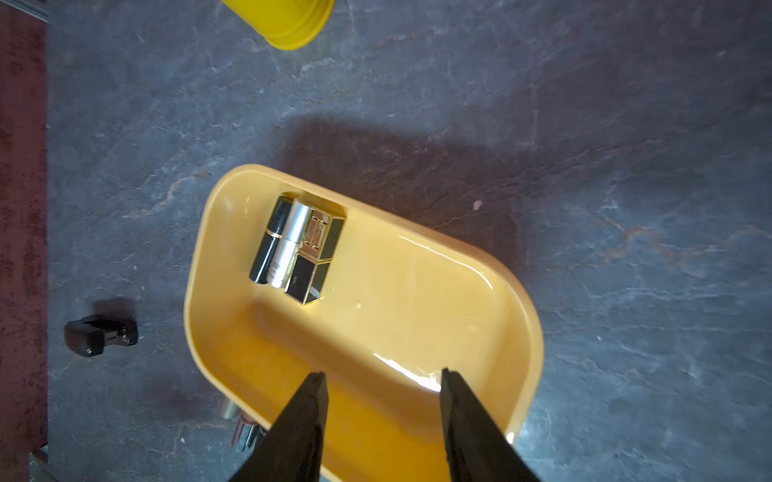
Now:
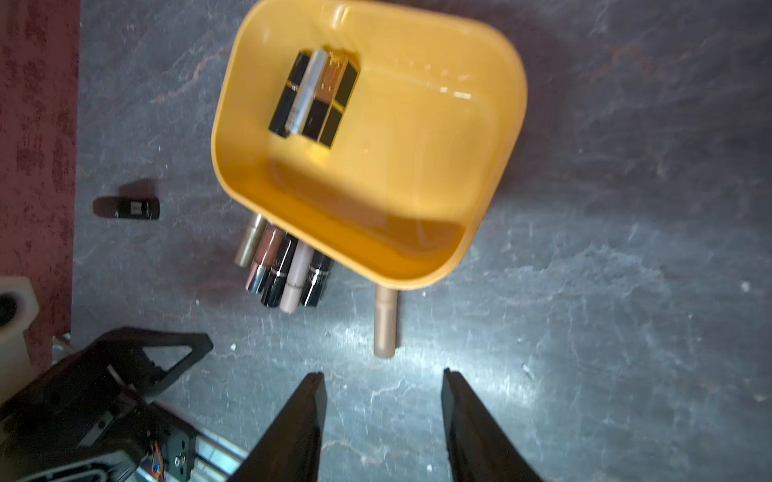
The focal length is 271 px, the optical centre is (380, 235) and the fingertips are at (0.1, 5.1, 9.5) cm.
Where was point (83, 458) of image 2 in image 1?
out of view
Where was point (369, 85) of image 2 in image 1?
[357, 232]
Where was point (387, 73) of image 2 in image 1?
[376, 223]
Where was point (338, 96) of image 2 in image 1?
[324, 254]
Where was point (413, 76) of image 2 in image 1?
[405, 234]
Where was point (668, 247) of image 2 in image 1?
[710, 463]
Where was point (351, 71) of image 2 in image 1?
[337, 225]
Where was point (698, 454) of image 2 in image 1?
out of view
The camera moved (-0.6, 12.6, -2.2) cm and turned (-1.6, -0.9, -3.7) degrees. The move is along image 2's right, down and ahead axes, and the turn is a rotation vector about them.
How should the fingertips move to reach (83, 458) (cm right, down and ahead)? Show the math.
In image 1: out of view, so can't triangulate
Depth ≈ 13.8 cm
Right of the camera ≈ -15.2 cm
Down from the camera ≈ 10.6 cm
Offset = (right, down, depth) − fingertips = (-15.2, 10.6, 13.8) − (0.1, 5.1, 9.5) = (-15.3, 5.5, 4.3) cm
Would the fingertips close on that exact spot? no
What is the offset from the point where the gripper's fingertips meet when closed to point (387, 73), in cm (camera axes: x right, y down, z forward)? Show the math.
In image 1: (376, 223)
Lens distortion: small
With the camera's turn undone = (376, 223) rotated by (1.6, 0.9, 3.7) degrees = (381, 215)
Disparity in y = 215 − 73 = 142 px
Pixels from centre = 215 − 235 = -20 px
Depth = (focal length × move down − pixels from centre × move ahead) / disparity = (271 × 12.6 − (-20) × (-2.2)) / 142 = (3414.6 − 44) / 142 = 3370.6 / 142 = 23.7 cm
Right of the camera ≈ 0.6 cm
Down from the camera ≈ -13.3 cm
Offset = (right, down, depth) − fingertips = (0.6, -13.3, 23.7) − (0.1, 5.1, 9.5) = (0.5, -18.4, 14.2) cm
Would the fingertips close on that exact spot? no
